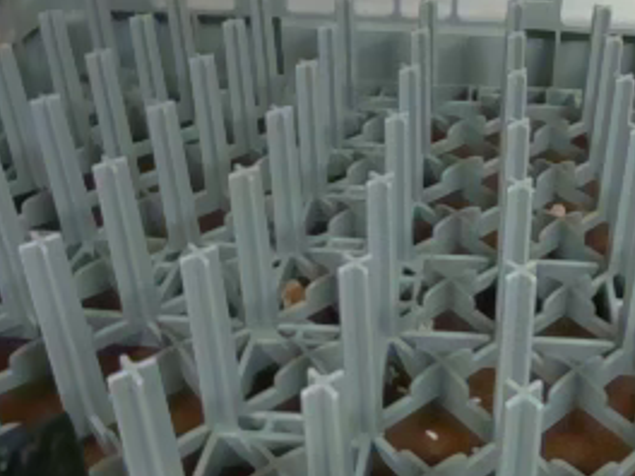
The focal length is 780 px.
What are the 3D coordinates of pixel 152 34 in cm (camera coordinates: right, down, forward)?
(-10.2, -13.1, 51.9)

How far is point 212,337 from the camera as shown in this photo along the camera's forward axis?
28.5 cm

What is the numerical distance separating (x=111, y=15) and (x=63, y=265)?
0.34m

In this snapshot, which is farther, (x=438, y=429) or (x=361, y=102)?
(x=361, y=102)

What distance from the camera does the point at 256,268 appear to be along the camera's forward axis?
13.30 inches

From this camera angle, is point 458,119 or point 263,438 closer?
point 263,438

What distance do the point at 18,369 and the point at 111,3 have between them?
31.0 centimetres

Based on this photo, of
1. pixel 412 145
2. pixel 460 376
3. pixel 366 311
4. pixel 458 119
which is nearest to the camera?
pixel 366 311

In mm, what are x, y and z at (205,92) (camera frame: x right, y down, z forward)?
(-57, -77, 426)

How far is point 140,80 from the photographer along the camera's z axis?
0.52 metres

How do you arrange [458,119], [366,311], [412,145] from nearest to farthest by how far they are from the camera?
[366,311]
[412,145]
[458,119]

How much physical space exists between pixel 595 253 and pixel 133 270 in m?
0.22

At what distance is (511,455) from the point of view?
0.699 feet

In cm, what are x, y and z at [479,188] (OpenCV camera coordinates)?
(9.3, -2.8, 43.8)

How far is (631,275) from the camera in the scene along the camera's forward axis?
30.8cm

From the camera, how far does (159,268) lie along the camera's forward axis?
390 millimetres

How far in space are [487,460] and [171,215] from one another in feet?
0.65

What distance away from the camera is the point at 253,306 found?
34.7cm

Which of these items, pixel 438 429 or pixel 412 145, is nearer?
pixel 438 429

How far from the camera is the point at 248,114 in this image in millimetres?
509

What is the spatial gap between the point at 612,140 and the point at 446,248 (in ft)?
0.38

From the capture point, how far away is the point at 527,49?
526 mm

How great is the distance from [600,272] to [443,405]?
0.367 feet
